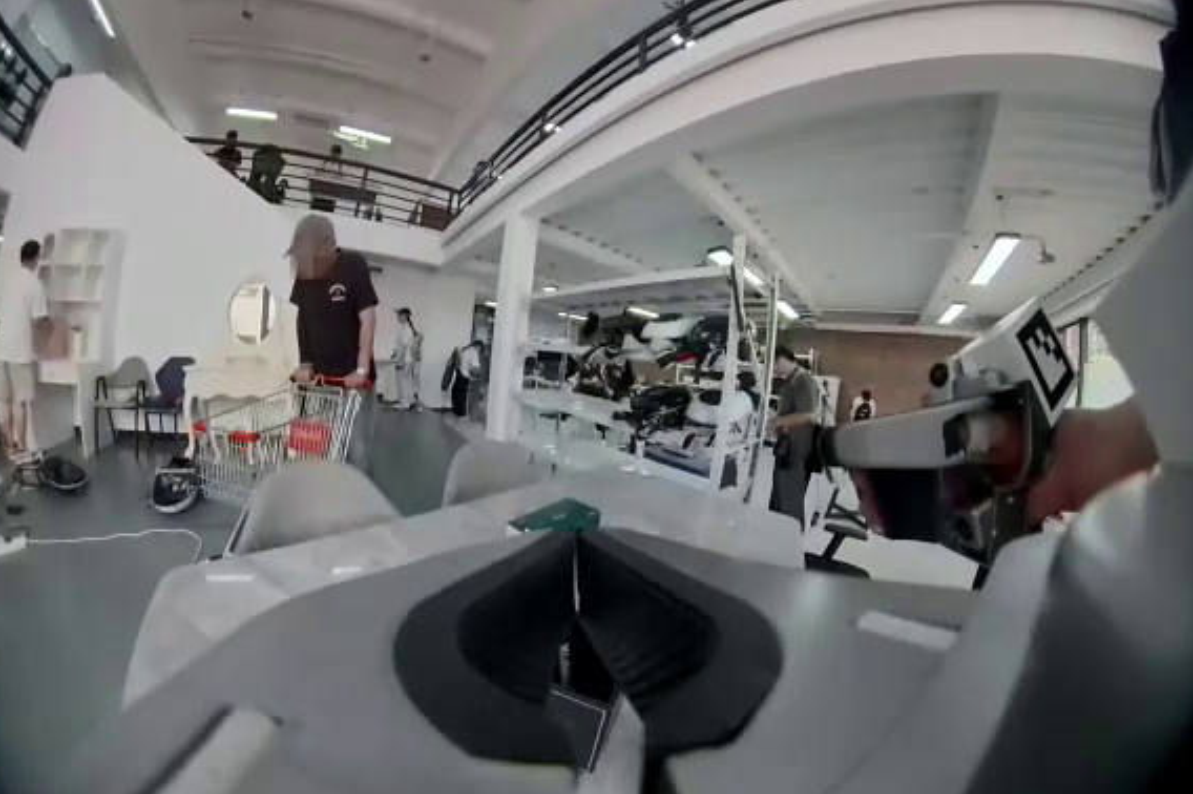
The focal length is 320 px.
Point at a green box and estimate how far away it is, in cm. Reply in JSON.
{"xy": [553, 517], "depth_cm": 54.2}
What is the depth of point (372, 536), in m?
0.512
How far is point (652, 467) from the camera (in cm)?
225.6
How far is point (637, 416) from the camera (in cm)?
181.3
